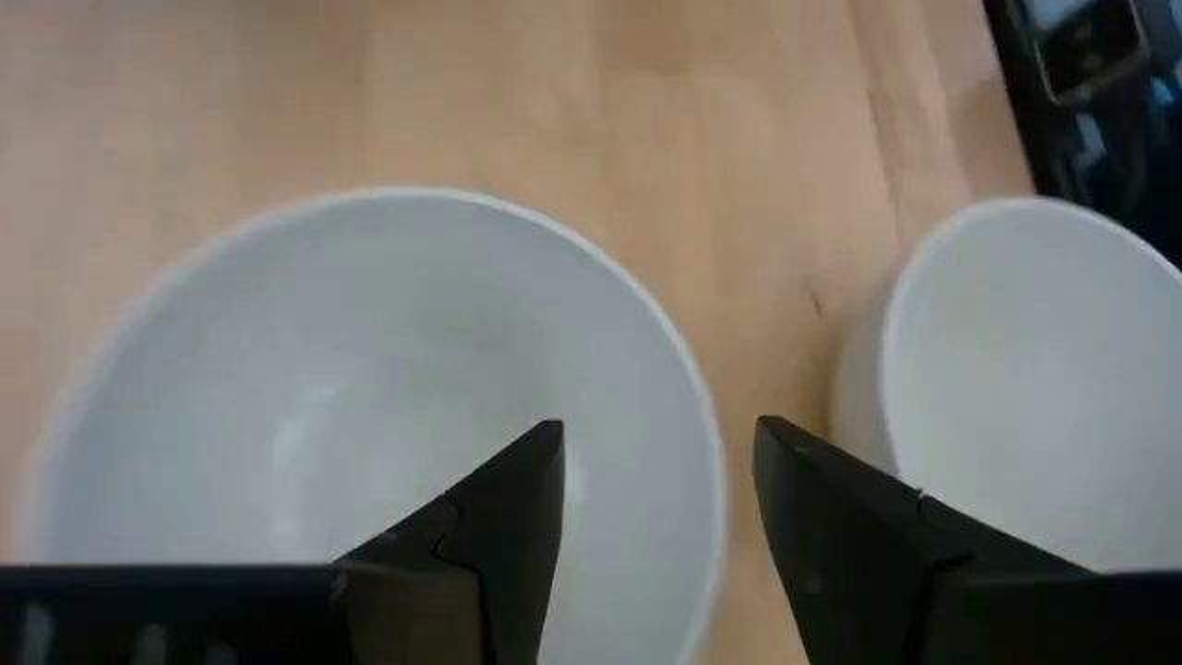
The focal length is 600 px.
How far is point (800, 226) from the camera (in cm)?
26.9
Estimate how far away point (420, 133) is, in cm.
23.6
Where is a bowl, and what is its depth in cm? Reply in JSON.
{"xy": [399, 322], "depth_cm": 18.6}
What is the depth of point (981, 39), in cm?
33.5
